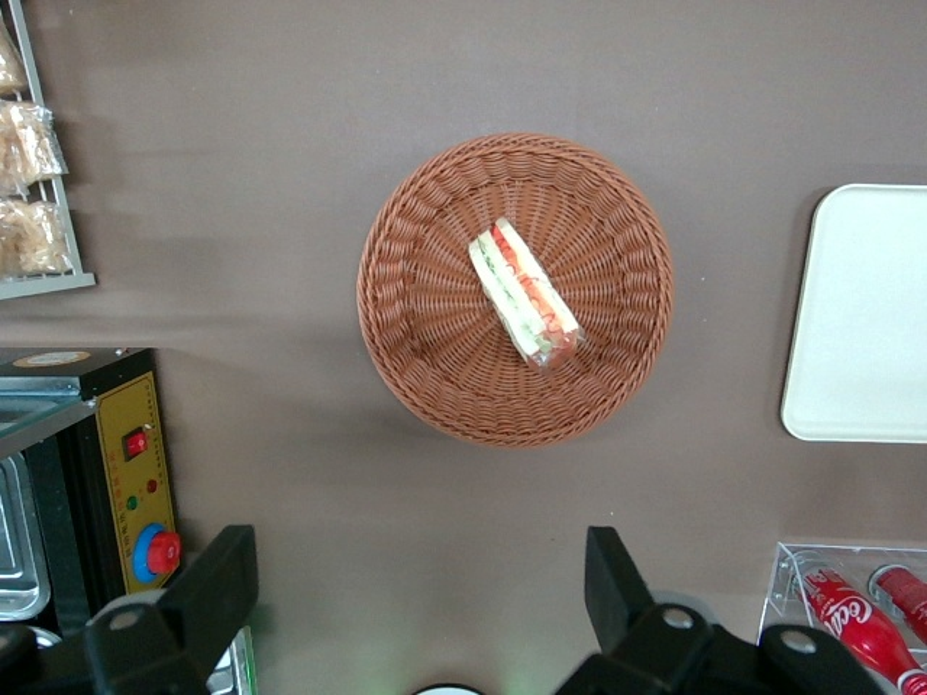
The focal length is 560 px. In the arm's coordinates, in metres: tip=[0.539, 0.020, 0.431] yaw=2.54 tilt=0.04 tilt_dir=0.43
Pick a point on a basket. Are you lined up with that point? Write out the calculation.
Basket: pixel (436, 348)
Spot straight below the gripper: (462, 323)
Offset right in the picture ~ -0.027 m
Offset up in the picture ~ -0.024 m
Picture right, in the arm's axes = (cos(yaw), sin(yaw)) = (cos(2.54), sin(2.54)) = (-0.824, 0.566)
Picture up, in the arm's axes = (-sin(yaw), cos(yaw)) = (-0.566, -0.824)
Move = offset right * picture right + offset up * picture up = -0.027 * (-0.824, 0.566) + (-0.024) * (-0.566, -0.824) = (0.036, 0.004) m
Target = tip + move = (0.539, 0.020) + (0.036, 0.004) = (0.575, 0.024) m
Distance to move = sqrt(0.036**2 + 0.004**2) = 0.036 m
Lined up (within 0.02 m)? 0.036 >= 0.02, so no
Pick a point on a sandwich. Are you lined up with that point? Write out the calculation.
Sandwich: pixel (526, 293)
Spot straight below the gripper: (462, 323)
Offset right in the picture ~ 0.057 m
Offset up in the picture ~ 0.039 m
Picture right, in the arm's axes = (cos(yaw), sin(yaw)) = (cos(2.54), sin(2.54)) = (-0.824, 0.566)
Picture up, in the arm's axes = (-sin(yaw), cos(yaw)) = (-0.566, -0.824)
Move = offset right * picture right + offset up * picture up = 0.057 * (-0.824, 0.566) + 0.039 * (-0.566, -0.824) = (-0.069, 0.000) m
Target = tip + move = (0.539, 0.020) + (-0.069, 0.000) = (0.470, 0.020) m
Distance to move = sqrt((-0.069)**2 + 0.000**2) = 0.069 m
Lined up (within 0.02 m)? 0.069 >= 0.02, so no
